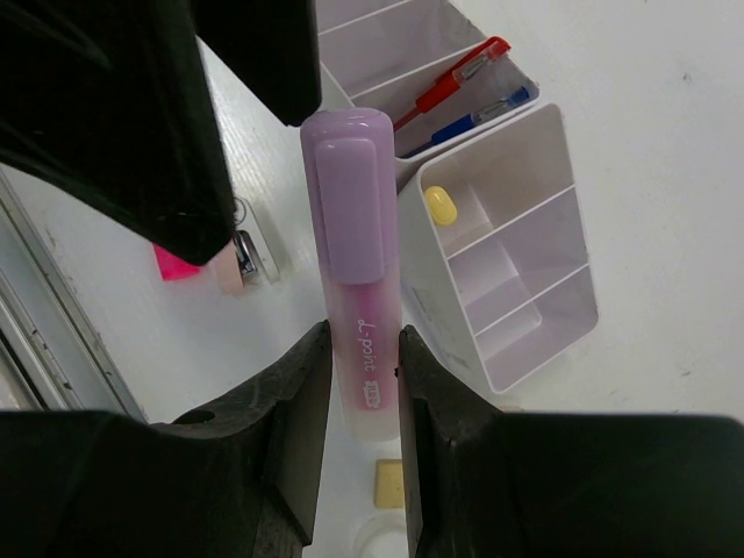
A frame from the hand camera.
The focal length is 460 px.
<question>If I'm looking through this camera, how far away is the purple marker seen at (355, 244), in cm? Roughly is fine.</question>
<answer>approx. 12 cm</answer>
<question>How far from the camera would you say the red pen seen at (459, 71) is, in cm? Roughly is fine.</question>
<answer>approx. 27 cm</answer>
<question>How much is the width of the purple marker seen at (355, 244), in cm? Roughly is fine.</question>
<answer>approx. 2 cm</answer>
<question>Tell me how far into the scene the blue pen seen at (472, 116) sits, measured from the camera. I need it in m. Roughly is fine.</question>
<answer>approx. 0.27 m</answer>
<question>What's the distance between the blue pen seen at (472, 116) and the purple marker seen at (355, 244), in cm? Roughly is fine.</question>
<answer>approx. 18 cm</answer>
